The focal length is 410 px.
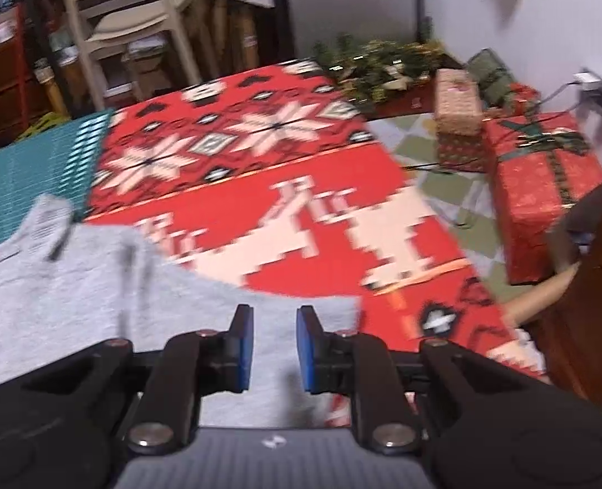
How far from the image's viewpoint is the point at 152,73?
1520 mm

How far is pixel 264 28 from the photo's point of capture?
4.898 ft

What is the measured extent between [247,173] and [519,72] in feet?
3.67

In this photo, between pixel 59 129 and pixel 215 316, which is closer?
pixel 215 316

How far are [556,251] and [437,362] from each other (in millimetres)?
691

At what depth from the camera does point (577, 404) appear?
5.8 cm

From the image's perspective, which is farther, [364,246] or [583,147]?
[583,147]

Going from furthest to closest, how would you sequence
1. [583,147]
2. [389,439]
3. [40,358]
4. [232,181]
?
[583,147], [232,181], [40,358], [389,439]

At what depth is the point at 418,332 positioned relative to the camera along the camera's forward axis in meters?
0.22

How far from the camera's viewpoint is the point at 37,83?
4.688 ft

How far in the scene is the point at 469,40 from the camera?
1257 mm

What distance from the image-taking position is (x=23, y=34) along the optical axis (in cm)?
126.0

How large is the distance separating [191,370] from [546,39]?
3.980 ft

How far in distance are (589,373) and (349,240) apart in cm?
56.4

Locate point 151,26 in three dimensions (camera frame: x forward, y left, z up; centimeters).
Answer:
(104.8, 44.0, 64.6)

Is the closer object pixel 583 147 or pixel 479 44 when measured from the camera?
pixel 583 147

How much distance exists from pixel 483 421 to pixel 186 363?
0.06 meters

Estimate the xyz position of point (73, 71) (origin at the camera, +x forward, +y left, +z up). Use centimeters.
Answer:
(144.4, 95.7, 72.2)

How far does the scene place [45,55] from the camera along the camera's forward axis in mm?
1267

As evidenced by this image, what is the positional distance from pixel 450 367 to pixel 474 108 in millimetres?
1013

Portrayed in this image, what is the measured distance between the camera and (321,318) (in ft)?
0.74

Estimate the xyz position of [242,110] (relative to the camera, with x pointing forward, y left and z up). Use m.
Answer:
(0.415, 0.061, 0.140)

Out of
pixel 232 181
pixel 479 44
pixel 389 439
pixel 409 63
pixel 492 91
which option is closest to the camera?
pixel 389 439
